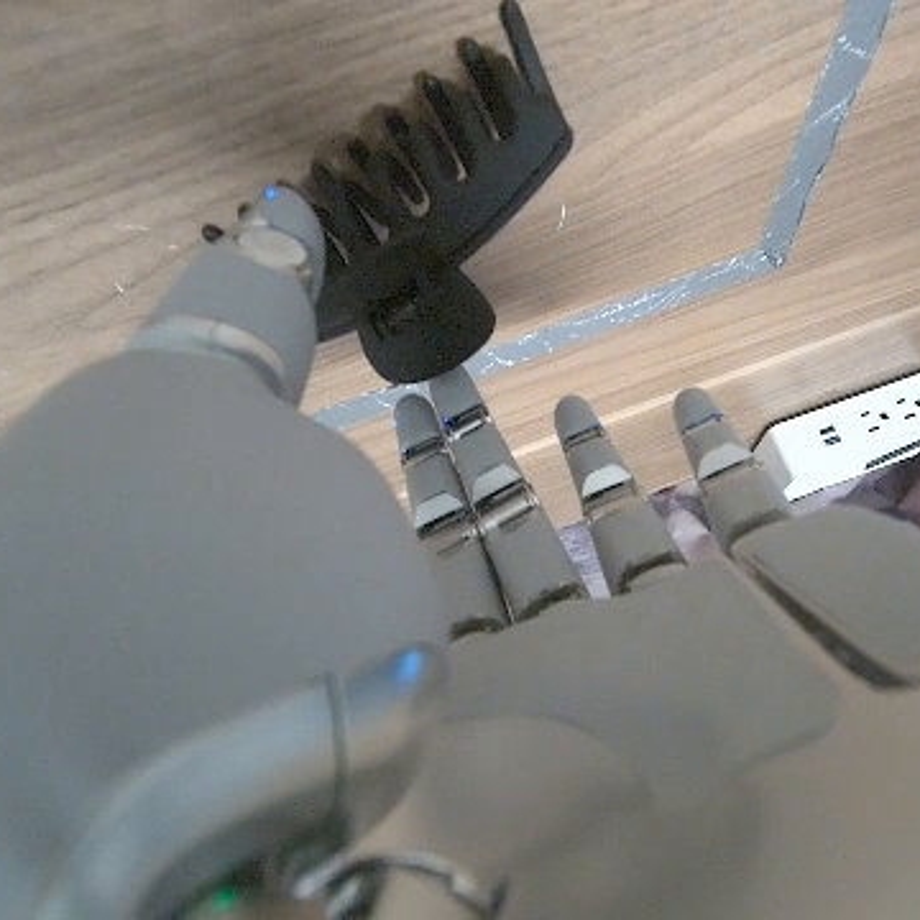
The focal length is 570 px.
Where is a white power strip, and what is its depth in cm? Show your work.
Position in the image: (872, 430)
Edges: (845, 401), (870, 470)
Apparent span = √((870 − 845)² + (470 − 401)²) = 73 px
Physical span ≈ 5.6 cm
Distance from the camera = focal length × physical span / apparent span = 570 × 5.6 / 73 = 43.7 cm
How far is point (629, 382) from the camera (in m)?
0.319
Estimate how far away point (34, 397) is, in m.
0.193
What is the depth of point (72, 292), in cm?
16.6
